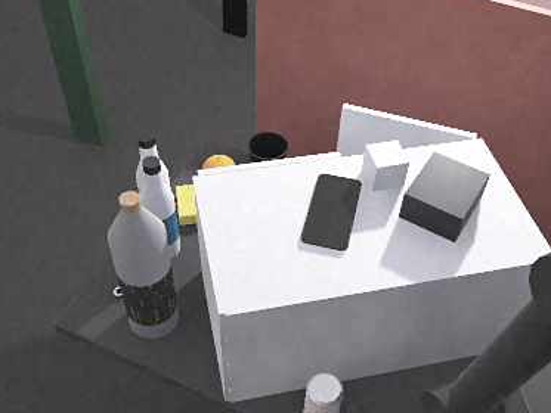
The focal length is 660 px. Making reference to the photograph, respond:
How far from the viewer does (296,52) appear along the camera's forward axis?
156.6cm

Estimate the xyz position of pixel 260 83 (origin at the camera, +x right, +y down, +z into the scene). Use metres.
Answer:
(-0.038, -0.313, 1.682)

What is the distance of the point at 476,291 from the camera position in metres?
0.978

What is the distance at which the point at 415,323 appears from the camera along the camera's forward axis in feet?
3.317

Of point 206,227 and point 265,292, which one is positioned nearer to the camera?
point 265,292

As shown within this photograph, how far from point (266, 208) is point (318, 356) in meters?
0.244

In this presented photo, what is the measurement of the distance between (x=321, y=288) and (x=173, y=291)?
307mm

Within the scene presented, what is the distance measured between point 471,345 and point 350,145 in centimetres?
42.2

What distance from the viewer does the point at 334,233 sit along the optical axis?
0.973 meters

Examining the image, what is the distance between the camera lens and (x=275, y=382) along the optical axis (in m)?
1.054

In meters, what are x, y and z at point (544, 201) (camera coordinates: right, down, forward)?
(0.628, -0.012, 1.536)

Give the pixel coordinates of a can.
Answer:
(321, 406)

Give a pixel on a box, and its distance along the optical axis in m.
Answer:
(443, 196), 0.968 m

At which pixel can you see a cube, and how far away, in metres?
(384, 165), 1.008 metres

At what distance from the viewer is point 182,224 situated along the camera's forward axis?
1.321m

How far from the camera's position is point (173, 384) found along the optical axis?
111.1 cm

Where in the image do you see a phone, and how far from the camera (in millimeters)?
(331,213), 1001 millimeters

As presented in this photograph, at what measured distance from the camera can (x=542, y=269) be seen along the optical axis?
1.979 ft

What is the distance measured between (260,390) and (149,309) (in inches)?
8.85
